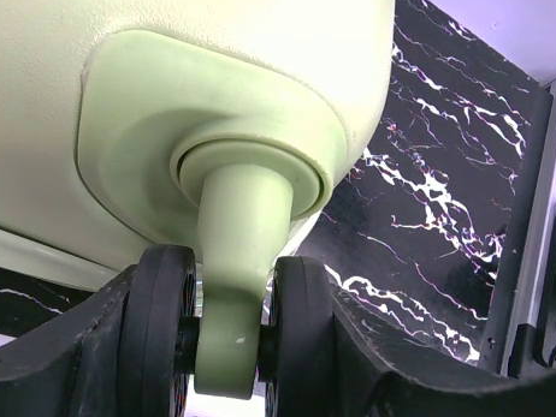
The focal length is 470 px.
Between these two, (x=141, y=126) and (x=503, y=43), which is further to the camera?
(x=503, y=43)

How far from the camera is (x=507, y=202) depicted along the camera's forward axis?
0.513m

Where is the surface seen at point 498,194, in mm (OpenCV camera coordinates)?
(231, -15, 513)

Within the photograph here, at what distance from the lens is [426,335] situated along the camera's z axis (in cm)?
40.9

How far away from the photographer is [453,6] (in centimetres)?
59.3

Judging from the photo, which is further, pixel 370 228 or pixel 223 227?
pixel 370 228

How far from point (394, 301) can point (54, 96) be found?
347 millimetres

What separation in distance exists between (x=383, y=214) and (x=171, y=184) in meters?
0.328

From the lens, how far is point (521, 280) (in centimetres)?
48.5

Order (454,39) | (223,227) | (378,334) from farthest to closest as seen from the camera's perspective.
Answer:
1. (454,39)
2. (223,227)
3. (378,334)

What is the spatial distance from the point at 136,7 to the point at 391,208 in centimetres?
36.5

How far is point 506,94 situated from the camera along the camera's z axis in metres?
0.579

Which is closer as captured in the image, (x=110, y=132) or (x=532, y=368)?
(x=110, y=132)

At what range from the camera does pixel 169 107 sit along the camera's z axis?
115 mm

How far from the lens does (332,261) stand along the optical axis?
39.7cm

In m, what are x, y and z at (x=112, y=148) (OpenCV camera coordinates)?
(-0.045, -0.016, 0.124)

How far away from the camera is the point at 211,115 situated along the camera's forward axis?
0.117 meters

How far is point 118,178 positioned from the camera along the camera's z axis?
0.437 ft

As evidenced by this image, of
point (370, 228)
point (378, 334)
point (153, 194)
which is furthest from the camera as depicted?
point (370, 228)

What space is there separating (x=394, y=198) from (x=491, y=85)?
9.14 inches

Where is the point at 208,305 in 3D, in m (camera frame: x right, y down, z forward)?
(-0.017, 0.023, 0.110)

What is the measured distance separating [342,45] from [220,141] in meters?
0.041

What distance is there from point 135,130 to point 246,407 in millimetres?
166
